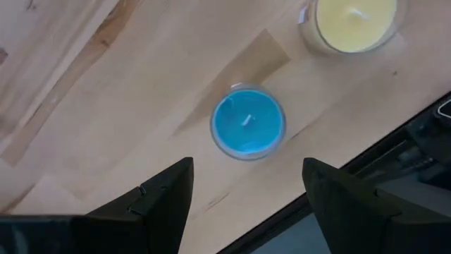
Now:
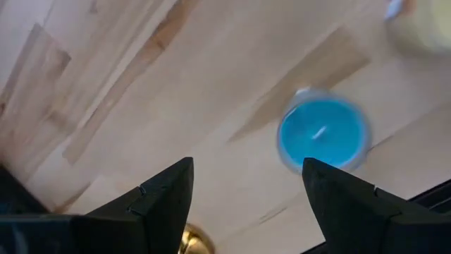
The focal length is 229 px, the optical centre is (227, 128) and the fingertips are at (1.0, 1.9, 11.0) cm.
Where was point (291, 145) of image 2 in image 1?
[224, 132]
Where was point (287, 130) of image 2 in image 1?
[220, 118]
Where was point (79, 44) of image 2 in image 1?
[17, 40]
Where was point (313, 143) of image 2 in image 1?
[242, 129]
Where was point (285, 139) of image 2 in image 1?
[219, 126]
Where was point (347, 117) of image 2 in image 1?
[268, 106]
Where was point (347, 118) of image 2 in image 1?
[268, 107]
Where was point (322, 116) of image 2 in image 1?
[248, 105]
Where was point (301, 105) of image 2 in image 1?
[231, 95]
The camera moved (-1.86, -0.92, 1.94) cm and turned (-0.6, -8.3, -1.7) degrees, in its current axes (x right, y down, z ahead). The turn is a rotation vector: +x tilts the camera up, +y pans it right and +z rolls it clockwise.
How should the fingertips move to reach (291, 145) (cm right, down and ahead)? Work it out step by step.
Match in image 1: (224, 132)
Lens distortion: small
With the camera's turn undone = (224, 132) rotated by (0.6, 8.3, 1.7) degrees = (257, 130)
Shift in x = 257 − 291 = -34 px
Pixels from centre = 257 − 227 = 30 px
Depth = (focal length × move right − pixels from centre × move ahead) / shift = (229 × (-1.86) − 30 × 1.94) / (-34) = (-425.94 − 58.2) / (-34) = -484.14 / (-34) = 14.2 cm
Right of the camera = (x − centre x) × depth / focal length = (291 − 227) × 14.2 / 229 = 4.0 cm
Down from the camera = (y − centre y) × depth / focal length = (145 − 128) × 14.2 / 229 = 1.1 cm
From the fingertips = (right, down, depth) − fingertips = (4.0, 1.1, 14.2) − (1.0, 1.9, 11.0) = (3.0, -0.8, 3.2) cm
Between the fingers? no
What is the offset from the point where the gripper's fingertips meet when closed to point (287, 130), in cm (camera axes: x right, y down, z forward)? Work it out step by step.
Match in image 1: (220, 118)
Lens distortion: small
With the camera's turn undone = (220, 118) rotated by (0.6, 8.3, 1.7) degrees = (254, 116)
Shift in x = 254 − 287 = -33 px
Pixels from centre = 254 − 227 = 27 px
Depth = (focal length × move right − pixels from centre × move ahead) / shift = (229 × (-1.86) − 27 × 1.94) / (-33) = (-425.94 − 52.38) / (-33) = -478.32 / (-33) = 14.5 cm
Right of the camera = (x − centre x) × depth / focal length = (287 − 227) × 14.5 / 229 = 3.8 cm
Down from the camera = (y − centre y) × depth / focal length = (130 − 128) × 14.5 / 229 = 0.1 cm
From the fingertips = (right, down, depth) − fingertips = (3.8, 0.1, 14.5) − (1.0, 1.9, 11.0) = (2.8, -1.8, 3.5) cm
Between the fingers? no
